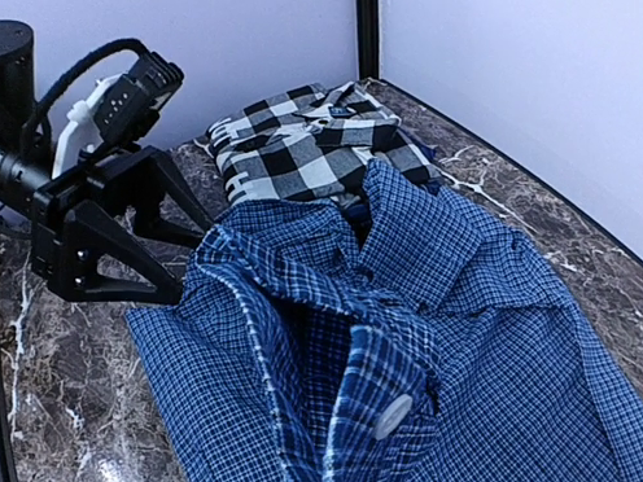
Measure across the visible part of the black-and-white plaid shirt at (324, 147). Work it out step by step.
Physical span ≈ 22.2 cm
Edge pixels: (222, 177), (400, 126)
Apparent span = √((400 − 222)² + (177 − 126)²) = 185 px
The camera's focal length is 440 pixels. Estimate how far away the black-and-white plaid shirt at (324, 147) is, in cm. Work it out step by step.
Depth = focal length × physical span ÷ apparent span = 440 × 22.2 ÷ 185 = 52.8 cm
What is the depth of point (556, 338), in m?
0.389
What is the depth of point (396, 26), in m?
0.683
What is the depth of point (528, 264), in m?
0.424
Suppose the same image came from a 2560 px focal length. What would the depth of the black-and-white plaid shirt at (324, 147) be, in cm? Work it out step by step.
Depth = focal length × physical span ÷ apparent span = 2560 × 22.2 ÷ 185 = 307.2 cm
